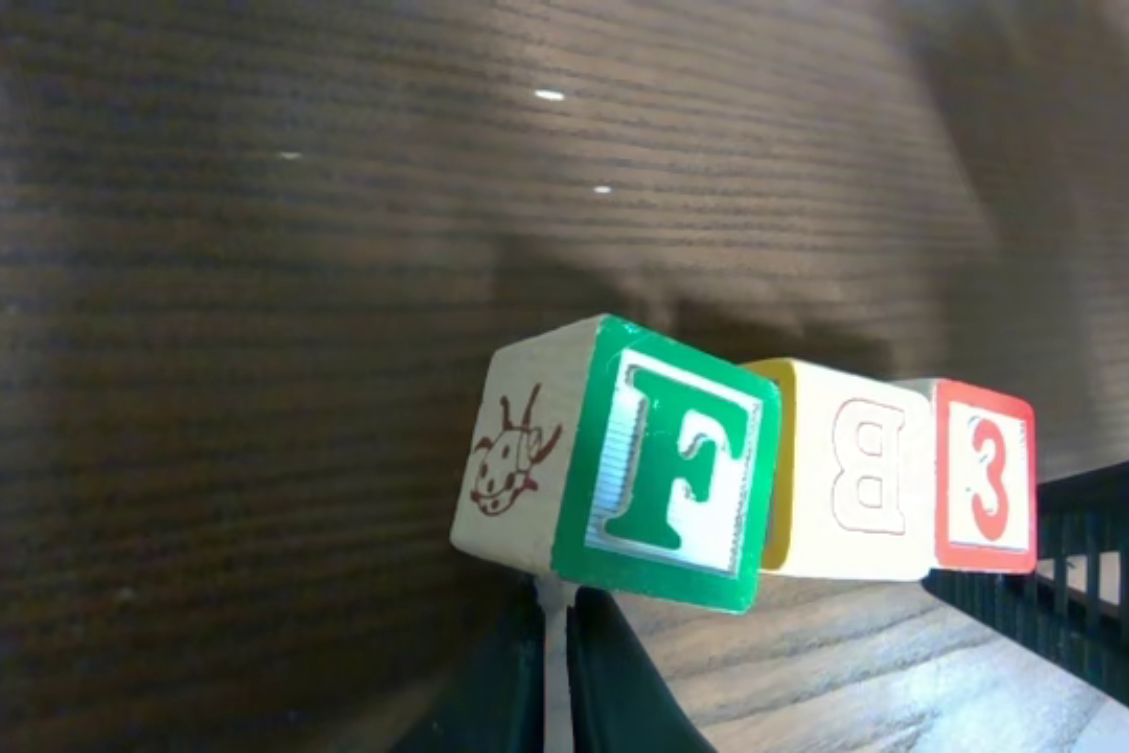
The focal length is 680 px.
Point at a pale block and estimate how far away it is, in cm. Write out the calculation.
Position in the image: (851, 521)
Edges: (840, 373), (840, 578)
Apparent span = 578 - 373 = 205 px
Actual span ≈ 2.9 cm
Depth = focal length × actual span / apparent span = 680 × 2.9 / 205 = 9.6 cm
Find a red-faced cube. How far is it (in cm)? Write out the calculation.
Position in the image: (981, 417)
Edges: (965, 384), (972, 570)
Apparent span = √((972 - 965)² + (570 - 384)²) = 186 px
Actual span ≈ 3.0 cm
Depth = focal length × actual span / apparent span = 680 × 3.0 / 186 = 11.0 cm
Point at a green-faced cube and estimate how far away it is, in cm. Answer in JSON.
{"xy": [615, 494], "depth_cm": 7.6}
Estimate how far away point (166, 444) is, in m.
0.083
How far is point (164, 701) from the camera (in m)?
0.079
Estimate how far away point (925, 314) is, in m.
0.161
